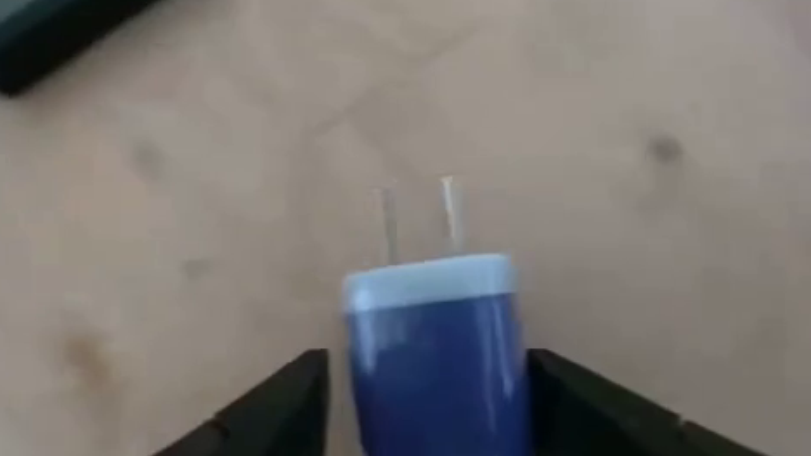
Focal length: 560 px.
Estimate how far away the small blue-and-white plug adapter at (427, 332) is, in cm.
8.7
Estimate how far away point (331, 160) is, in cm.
12.2
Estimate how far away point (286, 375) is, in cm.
9.1
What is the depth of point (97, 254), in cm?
12.5
